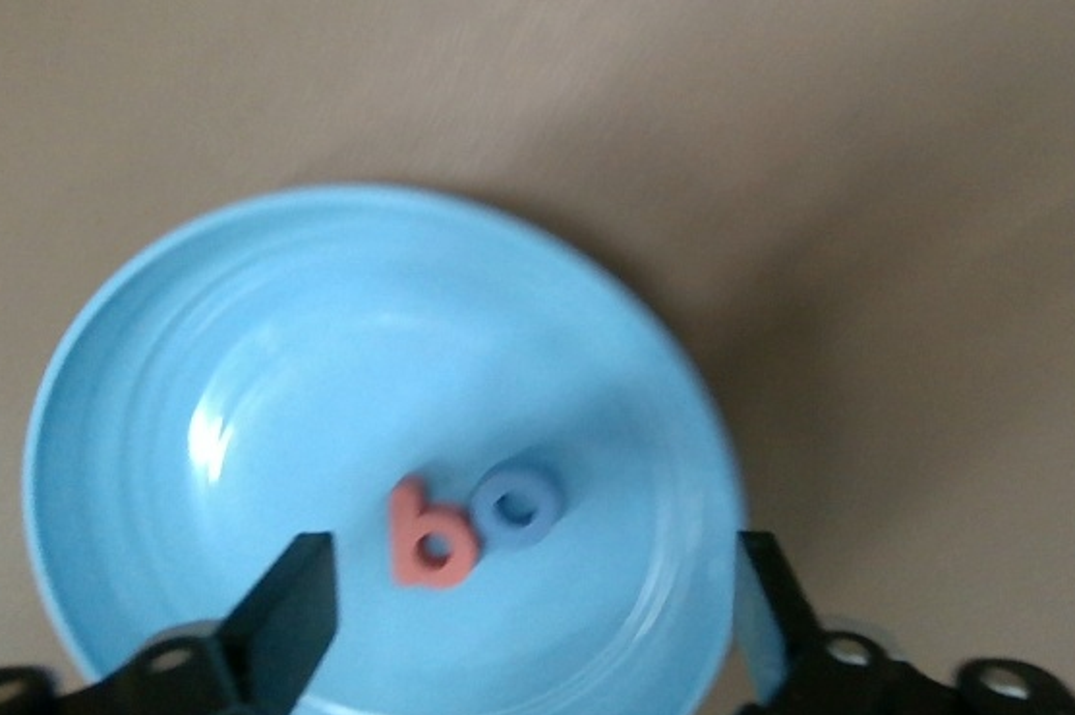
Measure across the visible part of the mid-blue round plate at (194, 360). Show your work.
Physical size ≈ 18.9 cm
Edges: (24, 457), (729, 457)
Size in pixels = 729 − 24 = 705 px
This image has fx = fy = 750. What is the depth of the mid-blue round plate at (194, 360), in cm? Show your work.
Depth = focal length × physical size / size in pixels = 750 × 18.9 / 705 = 20.1 cm
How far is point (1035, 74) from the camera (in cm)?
19.4
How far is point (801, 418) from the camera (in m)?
0.215
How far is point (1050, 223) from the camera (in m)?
0.201
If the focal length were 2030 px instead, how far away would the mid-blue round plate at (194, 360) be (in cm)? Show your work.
Depth = focal length × physical size / size in pixels = 2030 × 18.9 / 705 = 54.4 cm
